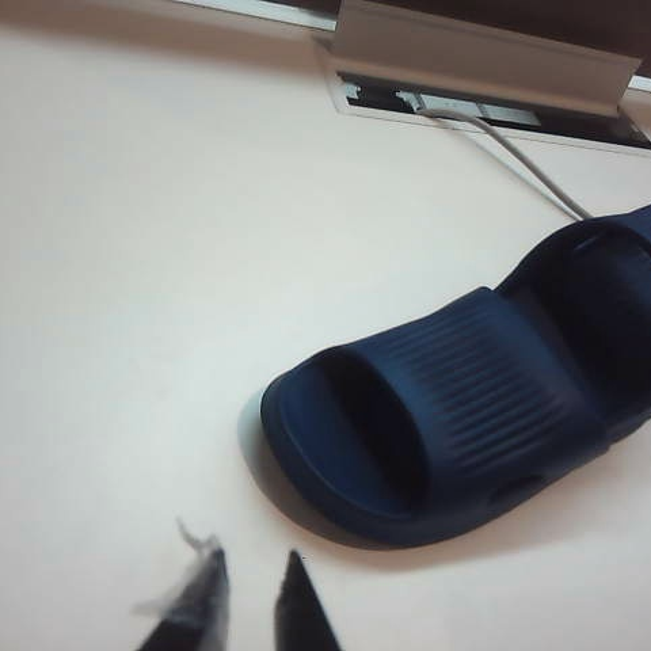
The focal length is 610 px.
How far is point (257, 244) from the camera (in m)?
0.42
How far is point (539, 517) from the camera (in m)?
0.34
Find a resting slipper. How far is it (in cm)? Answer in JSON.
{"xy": [415, 430], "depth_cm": 29.1}
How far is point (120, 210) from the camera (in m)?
0.40
